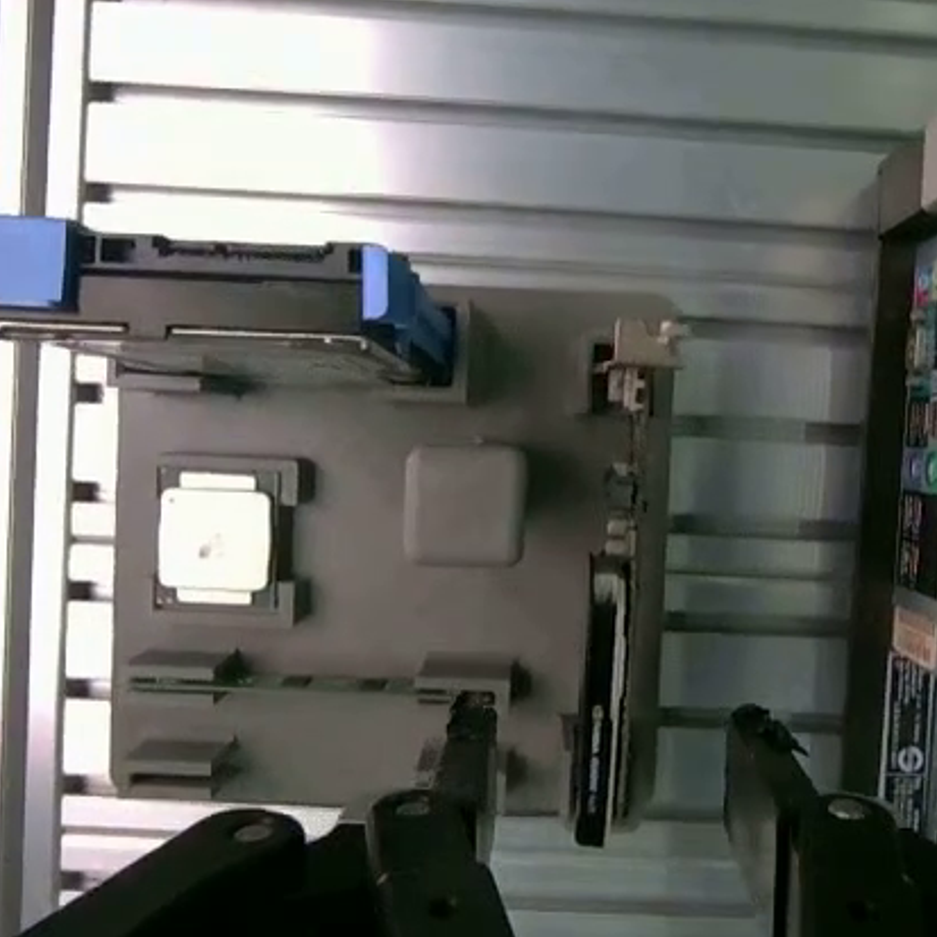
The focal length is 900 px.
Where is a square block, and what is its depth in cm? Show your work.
Location: (466, 486)
Endpoints: (465, 445), (465, 566)
Size in pixels = 566 - 445 = 121 px
Actual size ≈ 2.9 cm
Depth = focal length · actual size / size in pixels = 900 · 2.9 / 121 = 21.6 cm
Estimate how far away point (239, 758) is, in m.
0.356
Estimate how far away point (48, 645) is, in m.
0.359
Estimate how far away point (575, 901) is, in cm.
36.9
